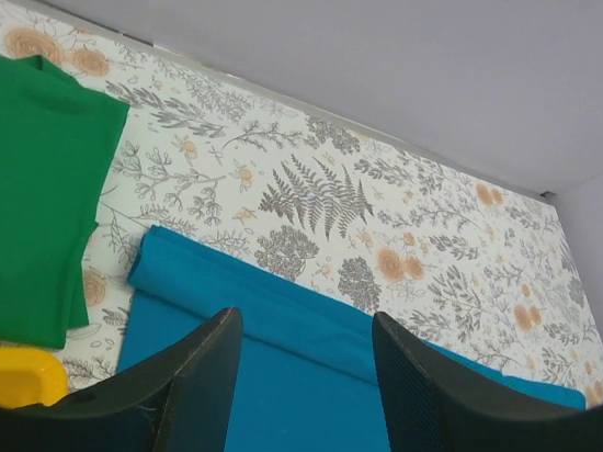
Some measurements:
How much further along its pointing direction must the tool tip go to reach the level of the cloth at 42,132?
18.0 cm
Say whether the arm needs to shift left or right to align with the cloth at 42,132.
left
